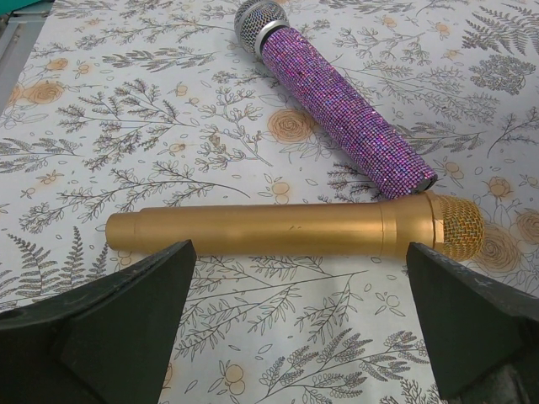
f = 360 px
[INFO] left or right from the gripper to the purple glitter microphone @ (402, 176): right
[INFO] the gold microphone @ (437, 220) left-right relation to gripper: right
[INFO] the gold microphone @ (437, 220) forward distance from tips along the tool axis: 0.047 m
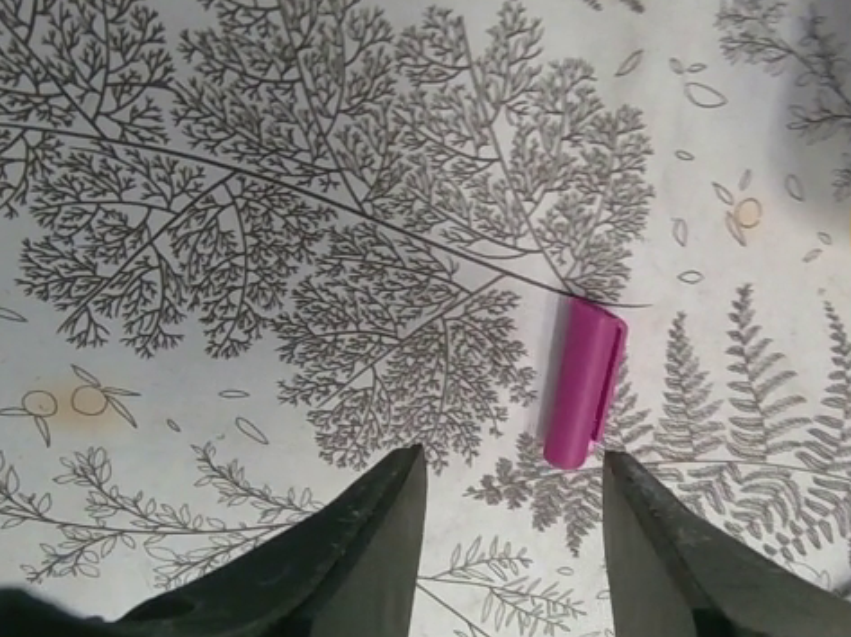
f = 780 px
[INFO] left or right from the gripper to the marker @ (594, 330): right
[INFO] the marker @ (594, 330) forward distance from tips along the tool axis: 0.045 m
